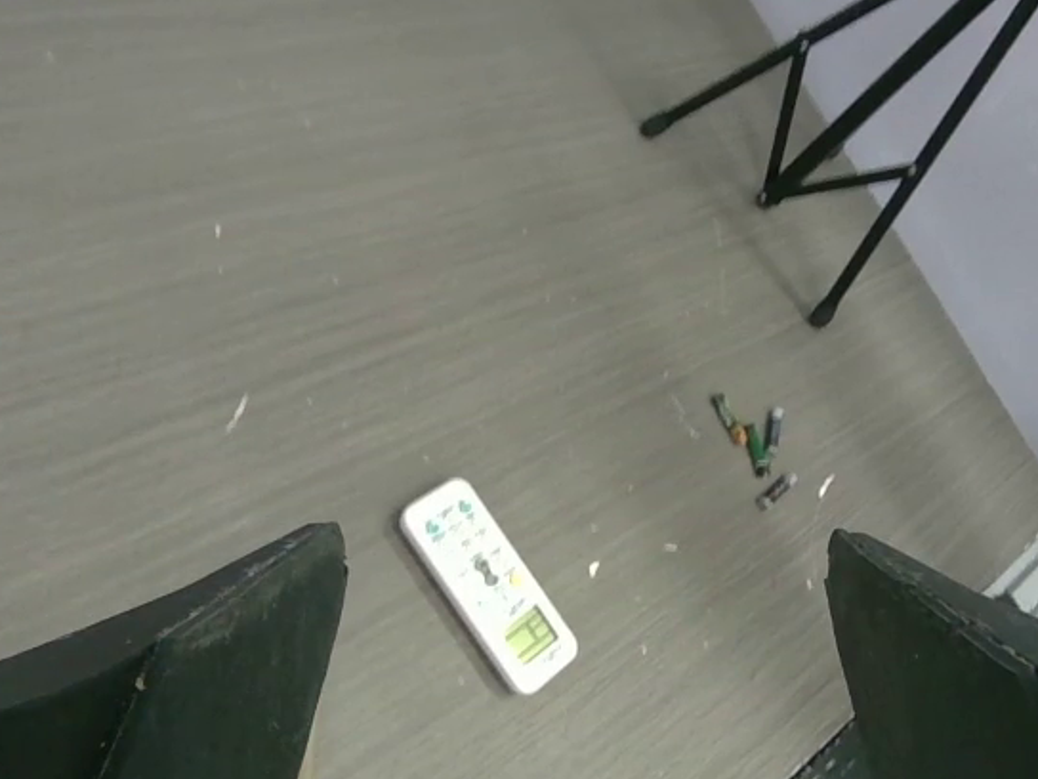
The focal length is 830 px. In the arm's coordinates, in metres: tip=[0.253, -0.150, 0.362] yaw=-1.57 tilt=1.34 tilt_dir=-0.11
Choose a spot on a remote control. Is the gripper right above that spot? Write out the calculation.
Remote control: at (447, 524)
Where the gripper would land: (295, 729)
Offset right in the picture ≈ 0.066 m
Offset up in the picture ≈ 0.118 m
Picture right, in the arm's axes = (cos(yaw), sin(yaw)) = (cos(-1.57), sin(-1.57)) = (0.001, -1.000)
Picture up, in the arm's axes = (-sin(yaw), cos(yaw)) = (1.000, 0.001)
Move = offset right * picture right + offset up * picture up = 0.066 * (0.001, -1.000) + 0.118 * (1.000, 0.001) = (0.118, -0.066) m
New position = tip + move = (0.253, -0.150) + (0.118, -0.066) = (0.371, -0.216) m
Length of the move = sqrt(0.118^2 + (-0.066)^2) = 0.135 m
Lined up (within 0.02 m)? 0.135 >= 0.02, so no
